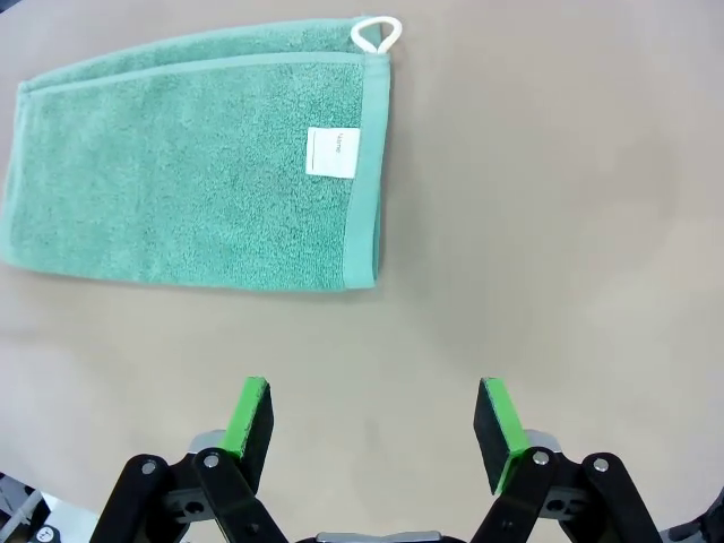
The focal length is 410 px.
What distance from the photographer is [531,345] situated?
0.28 meters

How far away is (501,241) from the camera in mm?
263

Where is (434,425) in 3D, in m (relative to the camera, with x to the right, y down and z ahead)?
(0.055, 0.112, 0.303)

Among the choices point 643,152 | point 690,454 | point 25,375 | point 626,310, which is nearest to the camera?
point 643,152

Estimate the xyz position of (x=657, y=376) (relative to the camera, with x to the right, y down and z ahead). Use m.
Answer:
(0.250, 0.080, 0.278)

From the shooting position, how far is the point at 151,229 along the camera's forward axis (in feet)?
0.90

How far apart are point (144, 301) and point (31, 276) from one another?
14.6 cm

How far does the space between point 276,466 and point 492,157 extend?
0.978 feet

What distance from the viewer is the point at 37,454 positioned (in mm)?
367

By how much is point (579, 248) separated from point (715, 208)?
139mm

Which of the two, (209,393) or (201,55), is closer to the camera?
(201,55)

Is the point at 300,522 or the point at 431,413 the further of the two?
the point at 300,522

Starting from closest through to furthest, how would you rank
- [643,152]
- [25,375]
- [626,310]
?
1. [643,152]
2. [626,310]
3. [25,375]

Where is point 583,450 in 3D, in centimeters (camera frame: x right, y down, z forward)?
(19.1, 14.8, 30.1)

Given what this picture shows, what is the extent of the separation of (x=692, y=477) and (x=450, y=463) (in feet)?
0.98

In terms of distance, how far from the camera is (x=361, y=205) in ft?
0.83

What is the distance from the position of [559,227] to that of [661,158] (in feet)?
0.34

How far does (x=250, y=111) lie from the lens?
250mm

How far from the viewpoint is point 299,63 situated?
240mm

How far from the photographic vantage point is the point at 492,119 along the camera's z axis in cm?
24.3

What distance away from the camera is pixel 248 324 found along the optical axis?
29.2 centimetres

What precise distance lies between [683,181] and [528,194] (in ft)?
0.45

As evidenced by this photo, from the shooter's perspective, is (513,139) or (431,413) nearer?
(513,139)
